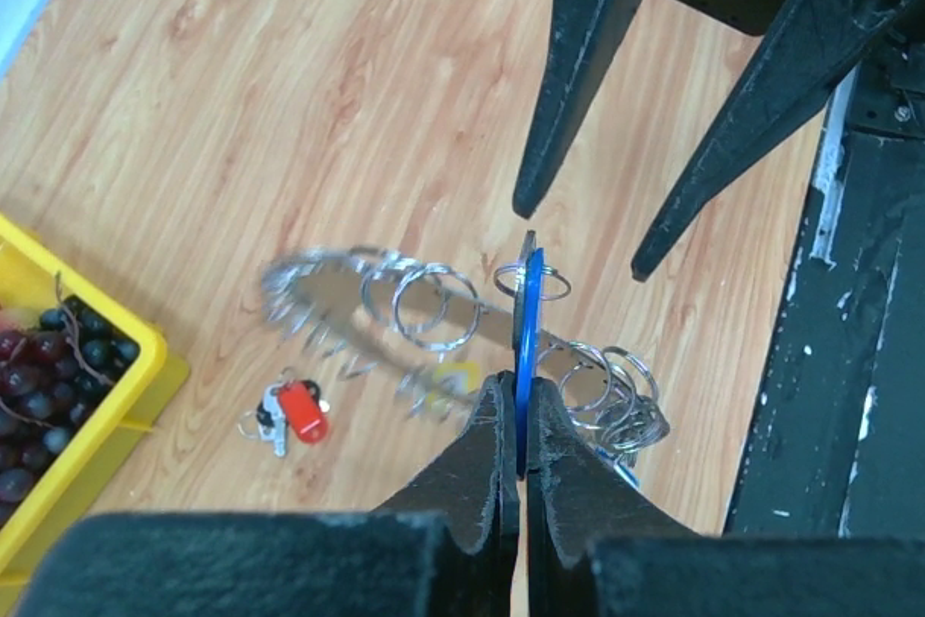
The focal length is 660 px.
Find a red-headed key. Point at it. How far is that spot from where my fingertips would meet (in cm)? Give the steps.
Where the fingertips would meet: at (522, 391), depth ≈ 14.9 cm
Red-headed key: at (299, 392), depth ≈ 46.2 cm
Ahead = object depth − fingertip depth = 46.2 − 14.9 = 31.3 cm
Right of the fingertips ≈ -16.0 cm
Down from the fingertips ≈ 3.8 cm
Total distance = √(ahead² + right² + down²) = √(31.3² + (-16.0)² + 3.8²) = 35.4 cm
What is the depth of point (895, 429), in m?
0.41
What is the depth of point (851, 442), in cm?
40.8
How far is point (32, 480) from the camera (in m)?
0.41
